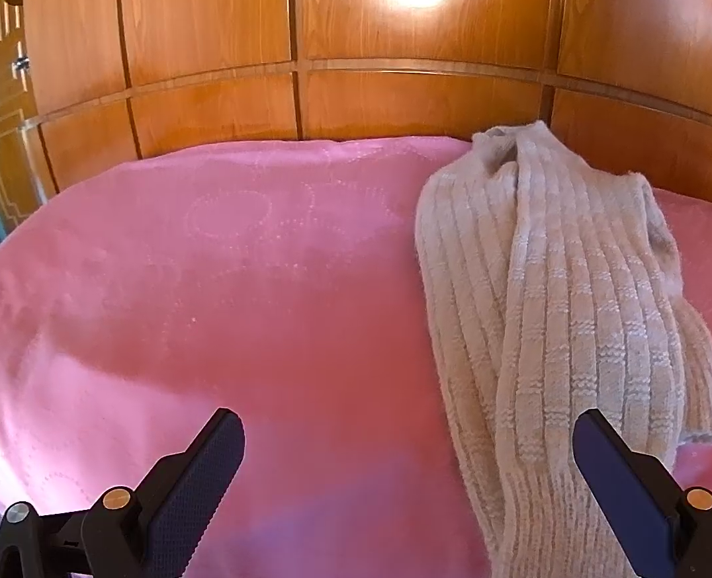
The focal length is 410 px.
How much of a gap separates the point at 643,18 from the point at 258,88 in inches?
25.07

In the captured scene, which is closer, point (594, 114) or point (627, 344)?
point (627, 344)

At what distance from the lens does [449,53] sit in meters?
0.533

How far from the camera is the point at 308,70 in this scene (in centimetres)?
58.8

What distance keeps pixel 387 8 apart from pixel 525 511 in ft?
2.074

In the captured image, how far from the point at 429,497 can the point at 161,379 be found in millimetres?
206

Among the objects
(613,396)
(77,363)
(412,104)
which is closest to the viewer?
(613,396)

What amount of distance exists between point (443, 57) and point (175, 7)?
0.460 m

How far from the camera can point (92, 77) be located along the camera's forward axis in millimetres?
600

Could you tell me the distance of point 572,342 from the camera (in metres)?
0.222

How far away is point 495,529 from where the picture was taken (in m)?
0.168

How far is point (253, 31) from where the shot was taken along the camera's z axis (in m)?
0.547

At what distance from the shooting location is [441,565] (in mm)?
172

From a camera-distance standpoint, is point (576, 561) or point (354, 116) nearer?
point (576, 561)

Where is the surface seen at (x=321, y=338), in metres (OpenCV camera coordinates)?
(-0.026, 0.037, 0.305)

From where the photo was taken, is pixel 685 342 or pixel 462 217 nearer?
pixel 685 342

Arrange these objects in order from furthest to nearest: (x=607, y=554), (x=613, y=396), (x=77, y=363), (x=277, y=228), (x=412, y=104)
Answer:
(x=412, y=104) → (x=277, y=228) → (x=77, y=363) → (x=613, y=396) → (x=607, y=554)

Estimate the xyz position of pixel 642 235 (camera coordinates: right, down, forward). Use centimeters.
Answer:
(26.7, -5.3, 31.1)

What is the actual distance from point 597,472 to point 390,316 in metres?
0.238

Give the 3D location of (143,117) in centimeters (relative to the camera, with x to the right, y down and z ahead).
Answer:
(-42.1, -33.0, 66.2)

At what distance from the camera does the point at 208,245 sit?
407mm

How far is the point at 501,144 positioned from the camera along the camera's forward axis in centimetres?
50.9

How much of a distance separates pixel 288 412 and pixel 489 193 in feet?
0.954
